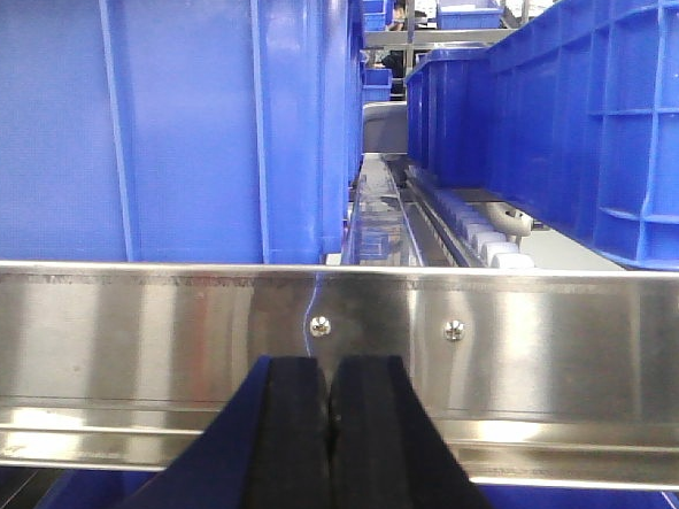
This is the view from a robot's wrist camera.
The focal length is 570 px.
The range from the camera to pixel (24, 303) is 25.1 cm.
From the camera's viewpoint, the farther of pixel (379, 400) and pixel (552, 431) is pixel (552, 431).
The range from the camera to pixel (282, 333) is 24.2 cm.
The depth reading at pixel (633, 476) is 26.3 cm.
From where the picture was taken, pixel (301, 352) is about 24.4 cm away.
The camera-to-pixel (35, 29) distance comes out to 23.9 cm.
